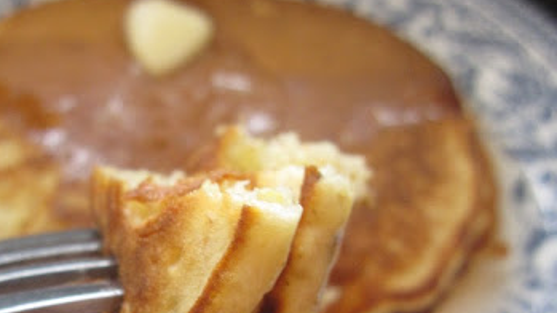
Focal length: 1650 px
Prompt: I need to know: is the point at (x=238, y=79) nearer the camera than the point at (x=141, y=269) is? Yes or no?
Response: No

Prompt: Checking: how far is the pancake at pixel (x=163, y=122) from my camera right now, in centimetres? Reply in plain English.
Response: It's 36.7 centimeters away.

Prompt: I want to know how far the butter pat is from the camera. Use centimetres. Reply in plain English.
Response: 39.0 centimeters, roughly.

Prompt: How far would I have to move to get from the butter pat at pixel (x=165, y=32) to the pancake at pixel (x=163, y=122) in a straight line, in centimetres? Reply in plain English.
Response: I'd say 3.3 centimeters.

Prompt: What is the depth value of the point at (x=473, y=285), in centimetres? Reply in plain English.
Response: Its depth is about 36.9 centimeters.

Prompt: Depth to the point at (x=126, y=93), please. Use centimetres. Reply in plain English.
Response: Close to 37.4 centimeters.

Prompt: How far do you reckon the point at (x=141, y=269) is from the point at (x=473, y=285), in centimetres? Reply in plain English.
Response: That's roughly 11.4 centimeters.

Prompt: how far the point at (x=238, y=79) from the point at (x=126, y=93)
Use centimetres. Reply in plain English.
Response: I get 2.7 centimeters.

